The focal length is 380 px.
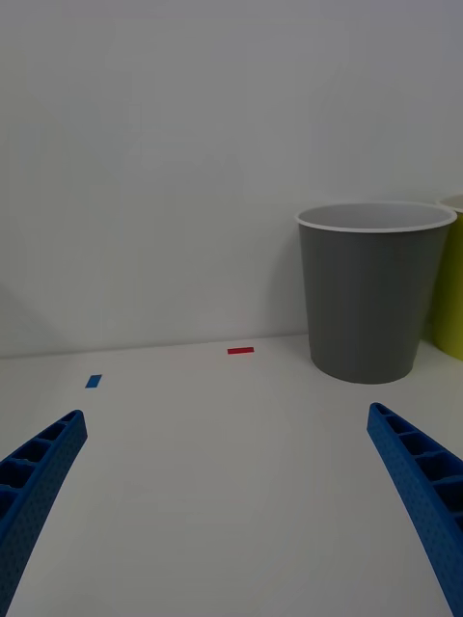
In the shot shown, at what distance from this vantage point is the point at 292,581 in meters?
0.304

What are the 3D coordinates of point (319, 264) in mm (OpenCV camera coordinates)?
(119, -61, 504)

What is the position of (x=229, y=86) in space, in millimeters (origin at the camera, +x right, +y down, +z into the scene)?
(-2, -320, 537)

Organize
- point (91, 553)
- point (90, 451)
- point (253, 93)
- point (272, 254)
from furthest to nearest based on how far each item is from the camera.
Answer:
point (272, 254) → point (253, 93) → point (90, 451) → point (91, 553)

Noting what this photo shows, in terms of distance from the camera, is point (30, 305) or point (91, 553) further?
point (30, 305)

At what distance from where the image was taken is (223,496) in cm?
38.6

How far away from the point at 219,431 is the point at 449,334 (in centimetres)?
39.4

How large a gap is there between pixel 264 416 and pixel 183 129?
42.8 centimetres

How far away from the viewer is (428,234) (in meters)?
0.441

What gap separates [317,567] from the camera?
31.4 centimetres

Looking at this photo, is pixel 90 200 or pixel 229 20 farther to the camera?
pixel 90 200

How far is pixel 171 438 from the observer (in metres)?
0.475

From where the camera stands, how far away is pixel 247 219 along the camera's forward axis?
61.7 centimetres

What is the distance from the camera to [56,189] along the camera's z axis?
23.01 inches

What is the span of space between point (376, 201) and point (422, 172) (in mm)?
86

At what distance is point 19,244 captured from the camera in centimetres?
61.7

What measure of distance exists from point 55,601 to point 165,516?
0.107m

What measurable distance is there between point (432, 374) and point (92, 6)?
27.26 inches

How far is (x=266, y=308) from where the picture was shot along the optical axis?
68.3 cm

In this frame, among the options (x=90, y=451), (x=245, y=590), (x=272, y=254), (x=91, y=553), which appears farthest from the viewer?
(x=272, y=254)

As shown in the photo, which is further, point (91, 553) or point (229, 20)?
point (229, 20)

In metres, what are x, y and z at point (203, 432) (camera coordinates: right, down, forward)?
(-0.034, 0.155, 0.481)

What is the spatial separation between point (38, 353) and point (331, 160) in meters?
0.612
